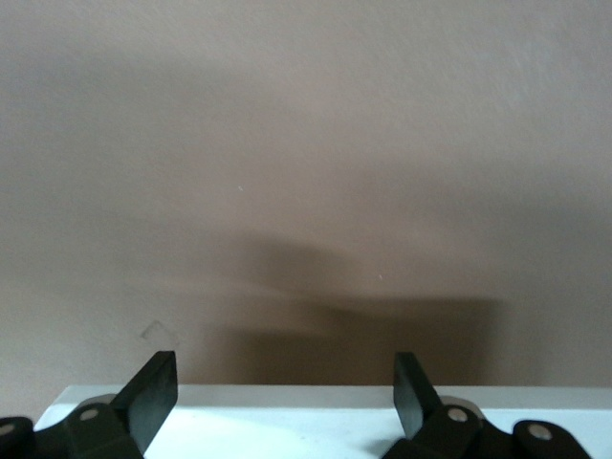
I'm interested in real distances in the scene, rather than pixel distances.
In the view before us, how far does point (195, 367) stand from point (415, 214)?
0.18 m

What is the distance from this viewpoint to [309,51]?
17.8 centimetres

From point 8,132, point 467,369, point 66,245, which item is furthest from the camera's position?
point 467,369

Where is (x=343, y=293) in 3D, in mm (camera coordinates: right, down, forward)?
(21, 37, 229)

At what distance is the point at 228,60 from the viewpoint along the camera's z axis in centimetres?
18.2

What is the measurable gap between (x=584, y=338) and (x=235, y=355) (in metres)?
0.23

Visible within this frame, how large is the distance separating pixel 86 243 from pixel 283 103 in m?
0.15

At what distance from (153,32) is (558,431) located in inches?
8.69

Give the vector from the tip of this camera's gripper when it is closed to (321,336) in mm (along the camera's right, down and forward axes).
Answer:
(19, 5, 79)

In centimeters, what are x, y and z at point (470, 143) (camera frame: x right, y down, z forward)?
(8.4, -4.6, 19.1)

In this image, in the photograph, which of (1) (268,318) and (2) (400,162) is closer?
(2) (400,162)

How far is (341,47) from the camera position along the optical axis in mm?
177

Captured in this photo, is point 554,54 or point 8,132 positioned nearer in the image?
point 554,54

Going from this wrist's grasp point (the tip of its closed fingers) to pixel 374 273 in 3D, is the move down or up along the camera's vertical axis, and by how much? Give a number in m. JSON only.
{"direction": "up", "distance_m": 0.038}

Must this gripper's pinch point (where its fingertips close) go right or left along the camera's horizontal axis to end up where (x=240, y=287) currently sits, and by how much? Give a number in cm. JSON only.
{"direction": "left", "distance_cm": 3.2}

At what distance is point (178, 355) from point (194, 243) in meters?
0.09

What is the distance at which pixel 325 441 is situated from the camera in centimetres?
16.7

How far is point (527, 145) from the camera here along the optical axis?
7.47 inches

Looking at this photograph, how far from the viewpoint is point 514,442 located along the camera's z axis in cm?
9.7

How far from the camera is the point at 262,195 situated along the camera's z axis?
20.8 cm

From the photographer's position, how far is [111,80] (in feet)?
0.62

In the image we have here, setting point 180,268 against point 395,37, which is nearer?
point 395,37

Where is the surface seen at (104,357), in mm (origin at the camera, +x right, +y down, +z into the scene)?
(-144, 87, 259)

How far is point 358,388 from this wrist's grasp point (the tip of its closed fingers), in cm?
3.3

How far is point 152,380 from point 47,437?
32 millimetres

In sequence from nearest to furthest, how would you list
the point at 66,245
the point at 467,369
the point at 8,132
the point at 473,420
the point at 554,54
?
the point at 473,420, the point at 554,54, the point at 8,132, the point at 66,245, the point at 467,369

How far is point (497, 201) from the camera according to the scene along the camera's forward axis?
202 mm
